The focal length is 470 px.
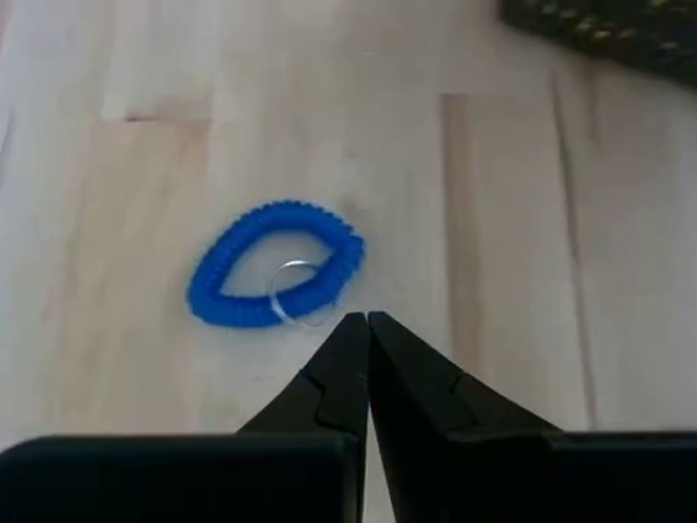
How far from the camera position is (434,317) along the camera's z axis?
0.160m

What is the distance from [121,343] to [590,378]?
15.5cm

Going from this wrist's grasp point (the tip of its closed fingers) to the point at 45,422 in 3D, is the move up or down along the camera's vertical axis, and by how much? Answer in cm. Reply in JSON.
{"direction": "down", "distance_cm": 3.5}

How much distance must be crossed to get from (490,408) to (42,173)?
0.582 ft

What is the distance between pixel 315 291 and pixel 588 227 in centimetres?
9.9

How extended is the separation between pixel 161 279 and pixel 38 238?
49 mm

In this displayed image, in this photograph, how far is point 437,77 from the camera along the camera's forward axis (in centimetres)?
18.2

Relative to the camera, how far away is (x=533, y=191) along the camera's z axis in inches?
6.76

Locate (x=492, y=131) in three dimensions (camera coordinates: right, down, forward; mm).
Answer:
(54, -48, 177)

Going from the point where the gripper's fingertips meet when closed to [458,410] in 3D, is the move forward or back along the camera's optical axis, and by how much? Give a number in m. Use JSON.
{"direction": "back", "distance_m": 0.045}

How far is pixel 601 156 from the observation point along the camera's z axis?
0.176 metres

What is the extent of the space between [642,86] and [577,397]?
121 millimetres

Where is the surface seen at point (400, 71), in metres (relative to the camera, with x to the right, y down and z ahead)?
(0.020, -0.074, 0.183)

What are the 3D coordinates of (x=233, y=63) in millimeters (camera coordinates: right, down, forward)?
(-45, -78, 182)

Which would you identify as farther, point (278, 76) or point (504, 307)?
point (278, 76)

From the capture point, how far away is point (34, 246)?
0.163 m

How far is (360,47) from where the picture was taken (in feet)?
0.608

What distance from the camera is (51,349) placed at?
15.5 centimetres

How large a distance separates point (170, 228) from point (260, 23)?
0.299ft

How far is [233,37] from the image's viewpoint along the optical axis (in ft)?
0.608

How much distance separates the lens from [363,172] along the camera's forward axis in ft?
0.565

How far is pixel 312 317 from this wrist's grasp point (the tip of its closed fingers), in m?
0.052

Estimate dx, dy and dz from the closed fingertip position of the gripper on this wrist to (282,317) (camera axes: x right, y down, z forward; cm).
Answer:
(-2.8, 0.1, 4.2)
